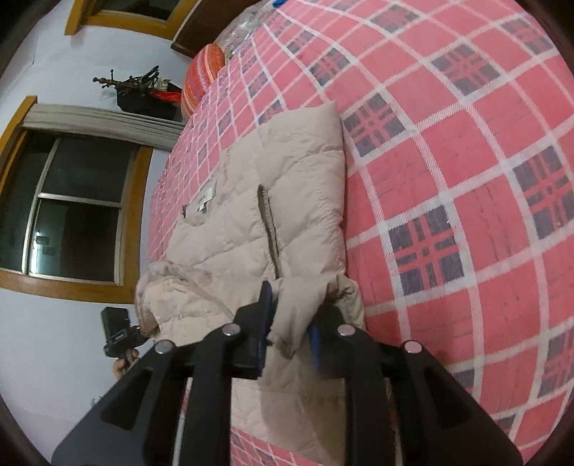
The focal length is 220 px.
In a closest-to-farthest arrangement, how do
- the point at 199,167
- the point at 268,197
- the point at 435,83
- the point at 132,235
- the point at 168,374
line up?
the point at 168,374 < the point at 435,83 < the point at 268,197 < the point at 199,167 < the point at 132,235

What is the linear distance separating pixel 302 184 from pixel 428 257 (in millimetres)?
94

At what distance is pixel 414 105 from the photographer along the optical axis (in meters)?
0.114

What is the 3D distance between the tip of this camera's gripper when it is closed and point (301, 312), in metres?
0.025

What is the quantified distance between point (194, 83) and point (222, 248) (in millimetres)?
1393

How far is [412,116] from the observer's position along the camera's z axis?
11.6 centimetres

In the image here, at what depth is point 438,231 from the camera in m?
0.104

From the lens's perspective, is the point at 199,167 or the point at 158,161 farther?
the point at 158,161

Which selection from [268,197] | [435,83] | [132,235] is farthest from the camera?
[132,235]

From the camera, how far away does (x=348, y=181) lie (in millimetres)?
152

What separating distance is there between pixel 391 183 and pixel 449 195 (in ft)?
0.131

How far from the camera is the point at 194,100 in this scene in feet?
3.600

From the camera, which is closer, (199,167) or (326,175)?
(326,175)

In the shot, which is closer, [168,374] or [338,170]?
[168,374]

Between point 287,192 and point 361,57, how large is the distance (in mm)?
150

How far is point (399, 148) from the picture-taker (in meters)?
0.124

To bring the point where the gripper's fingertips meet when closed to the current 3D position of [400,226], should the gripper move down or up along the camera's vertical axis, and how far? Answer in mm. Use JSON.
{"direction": "up", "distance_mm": 42}

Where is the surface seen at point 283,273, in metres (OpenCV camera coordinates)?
(-0.003, 0.027, 0.158)

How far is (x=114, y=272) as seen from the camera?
1.307 m

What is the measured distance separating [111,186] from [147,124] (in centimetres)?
67.1

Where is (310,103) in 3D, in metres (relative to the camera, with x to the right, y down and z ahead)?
(0.022, -0.130, 0.189)

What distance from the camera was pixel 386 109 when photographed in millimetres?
131

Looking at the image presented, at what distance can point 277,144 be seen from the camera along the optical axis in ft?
0.563

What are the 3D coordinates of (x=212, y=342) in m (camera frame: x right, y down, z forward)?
(-0.029, 0.041, 0.074)

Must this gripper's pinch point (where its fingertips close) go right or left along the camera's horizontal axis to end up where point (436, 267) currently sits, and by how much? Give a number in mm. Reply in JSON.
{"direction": "right", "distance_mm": 82}

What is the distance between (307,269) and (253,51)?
0.434m

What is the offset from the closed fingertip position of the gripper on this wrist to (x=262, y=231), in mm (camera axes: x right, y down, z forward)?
(-22, -40, 45)
